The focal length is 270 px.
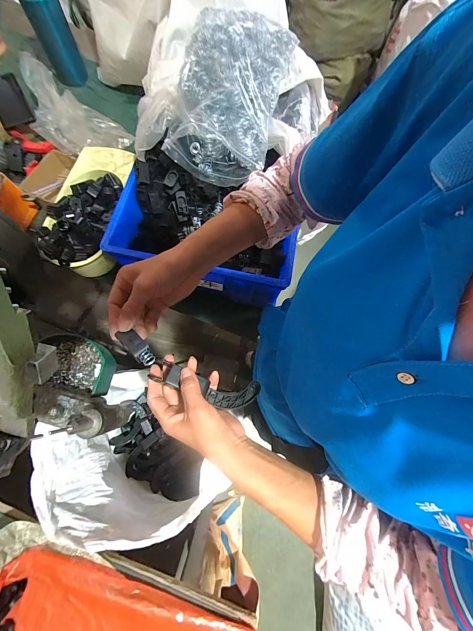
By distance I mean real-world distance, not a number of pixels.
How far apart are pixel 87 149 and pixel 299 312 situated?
0.551 meters

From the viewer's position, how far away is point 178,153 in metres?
0.453

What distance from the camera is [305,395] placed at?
0.279 metres

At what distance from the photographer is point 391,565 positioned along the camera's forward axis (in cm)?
23.8

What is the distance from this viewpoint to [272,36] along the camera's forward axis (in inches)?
16.18

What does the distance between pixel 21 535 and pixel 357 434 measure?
1.739ft

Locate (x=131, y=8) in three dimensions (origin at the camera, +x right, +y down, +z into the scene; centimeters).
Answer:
(-20.1, -58.7, 51.4)

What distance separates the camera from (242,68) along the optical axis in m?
0.402

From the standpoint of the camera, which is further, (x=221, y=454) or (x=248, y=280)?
(x=248, y=280)

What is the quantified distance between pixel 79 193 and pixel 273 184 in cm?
39.0

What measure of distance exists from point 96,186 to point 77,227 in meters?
0.105

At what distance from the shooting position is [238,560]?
821 millimetres

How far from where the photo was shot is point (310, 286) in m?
0.253

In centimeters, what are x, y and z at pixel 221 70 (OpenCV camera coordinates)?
(-2.3, -35.9, 39.4)

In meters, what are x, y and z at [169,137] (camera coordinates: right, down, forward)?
(-0.110, -0.289, 0.438)

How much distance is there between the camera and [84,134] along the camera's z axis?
602 mm

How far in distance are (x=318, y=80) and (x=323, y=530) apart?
63.8cm

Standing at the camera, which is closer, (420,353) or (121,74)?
(420,353)

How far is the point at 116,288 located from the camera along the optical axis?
0.317m

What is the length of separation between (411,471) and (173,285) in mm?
273

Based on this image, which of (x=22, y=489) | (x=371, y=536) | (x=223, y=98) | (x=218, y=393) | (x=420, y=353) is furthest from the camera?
(x=22, y=489)

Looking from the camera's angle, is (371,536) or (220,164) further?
(220,164)

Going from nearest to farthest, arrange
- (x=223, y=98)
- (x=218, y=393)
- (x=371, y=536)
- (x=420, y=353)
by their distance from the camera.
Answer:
(x=420, y=353)
(x=371, y=536)
(x=218, y=393)
(x=223, y=98)
